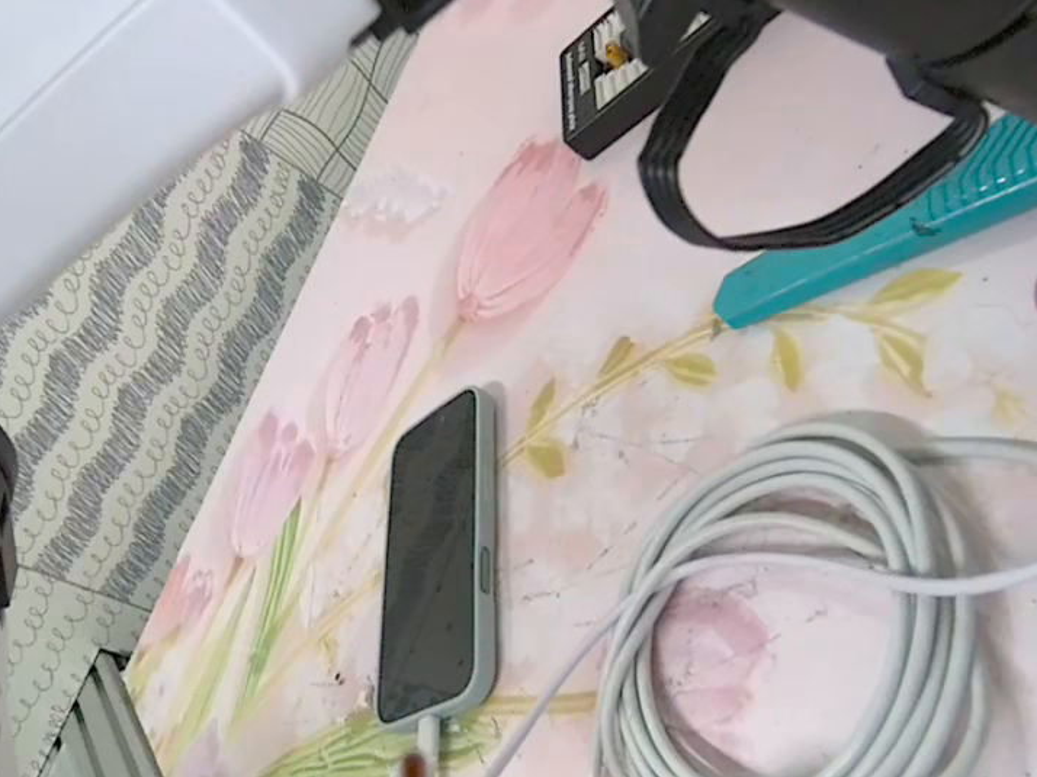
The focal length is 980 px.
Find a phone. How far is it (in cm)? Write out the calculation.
Pixel: (443, 464)
Edges: (432, 715), (455, 395)
Apparent span = √((455 - 432)² + (715 - 395)²) = 321 px
Real span ≈ 14.8 cm
Distance = focal length × real span / apparent span = 980 × 14.8 / 321 = 45.2 cm
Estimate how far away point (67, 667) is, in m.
0.78
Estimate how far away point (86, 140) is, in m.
0.16
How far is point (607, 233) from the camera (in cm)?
46.9
